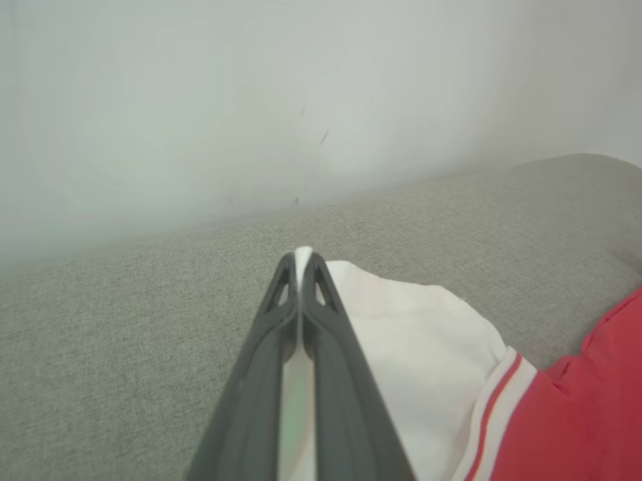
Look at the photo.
### Compute the depth of the spot at (x=7, y=448) in camera coordinates. Write numbers in words.
one hundred fourteen millimetres

### does the spot at (x=208, y=367) exceed 82 millimetres in distance from the camera
yep

### I'd like to know which is nearer the camera: the spot at (x=408, y=66) or the spot at (x=202, y=69).
the spot at (x=202, y=69)

### Find the distance between the spot at (x=202, y=69) and the spot at (x=351, y=41). Write numbers in words.
one hundred sixty-one millimetres

